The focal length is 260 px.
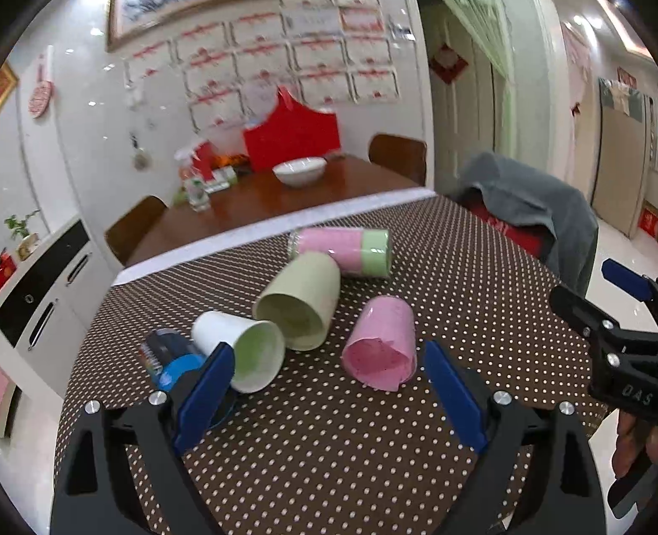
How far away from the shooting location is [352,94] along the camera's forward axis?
1137 mm

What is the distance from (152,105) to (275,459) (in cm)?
145.2

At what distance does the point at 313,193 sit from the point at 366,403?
23.20 inches

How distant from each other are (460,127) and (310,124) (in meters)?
1.615

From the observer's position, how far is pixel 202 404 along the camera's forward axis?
75 millimetres

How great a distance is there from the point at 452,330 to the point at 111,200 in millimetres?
1618

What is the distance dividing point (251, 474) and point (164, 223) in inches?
32.96

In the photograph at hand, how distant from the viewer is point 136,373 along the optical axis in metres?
0.262

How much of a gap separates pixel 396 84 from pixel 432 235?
1.218 m

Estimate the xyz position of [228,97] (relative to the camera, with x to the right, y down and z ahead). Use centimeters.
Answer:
(-48.3, -82.7, 98.4)

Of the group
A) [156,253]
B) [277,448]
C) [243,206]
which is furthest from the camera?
[243,206]

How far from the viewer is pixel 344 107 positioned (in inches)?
46.03

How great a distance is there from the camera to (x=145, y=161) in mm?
1003

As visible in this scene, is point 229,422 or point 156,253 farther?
point 156,253

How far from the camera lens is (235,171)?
1.067m

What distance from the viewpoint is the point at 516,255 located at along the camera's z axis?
13.77 inches

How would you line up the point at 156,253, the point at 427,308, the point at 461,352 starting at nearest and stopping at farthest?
1. the point at 461,352
2. the point at 427,308
3. the point at 156,253

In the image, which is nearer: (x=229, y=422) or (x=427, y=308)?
(x=229, y=422)

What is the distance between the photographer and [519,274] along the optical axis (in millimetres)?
315

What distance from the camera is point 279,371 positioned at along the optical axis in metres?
0.260

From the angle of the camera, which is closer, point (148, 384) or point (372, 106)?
point (148, 384)

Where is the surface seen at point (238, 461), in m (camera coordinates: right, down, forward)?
(-0.082, 0.176, 0.176)

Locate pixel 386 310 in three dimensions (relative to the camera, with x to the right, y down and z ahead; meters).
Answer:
(0.053, 0.040, 0.232)
